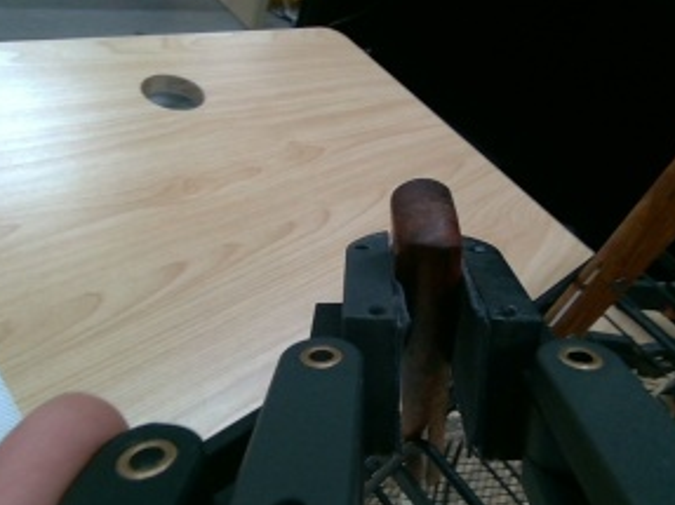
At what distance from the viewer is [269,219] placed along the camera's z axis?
1.184ft

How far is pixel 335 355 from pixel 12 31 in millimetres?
1797

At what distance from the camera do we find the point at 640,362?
0.303 metres

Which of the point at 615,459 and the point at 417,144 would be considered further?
the point at 417,144

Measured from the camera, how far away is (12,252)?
11.23 inches

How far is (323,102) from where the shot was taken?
48.9 centimetres

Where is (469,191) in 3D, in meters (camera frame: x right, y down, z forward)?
(0.123, -0.057, 0.465)

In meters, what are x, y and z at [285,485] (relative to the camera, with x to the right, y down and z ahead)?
(-0.005, 0.023, 0.050)

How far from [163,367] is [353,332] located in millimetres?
216

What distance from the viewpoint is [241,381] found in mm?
275

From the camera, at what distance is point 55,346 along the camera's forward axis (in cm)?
25.8

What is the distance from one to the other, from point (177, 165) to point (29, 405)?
18.8cm

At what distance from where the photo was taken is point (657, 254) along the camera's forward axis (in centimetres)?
14.5

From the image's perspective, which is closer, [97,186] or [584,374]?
[584,374]

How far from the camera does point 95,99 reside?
0.390 metres

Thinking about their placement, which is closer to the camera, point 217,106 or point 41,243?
point 41,243

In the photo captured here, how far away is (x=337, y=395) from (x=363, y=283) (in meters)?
0.028

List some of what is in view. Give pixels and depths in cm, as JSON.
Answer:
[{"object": "wooden handle", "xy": [424, 233], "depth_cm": 8.6}]
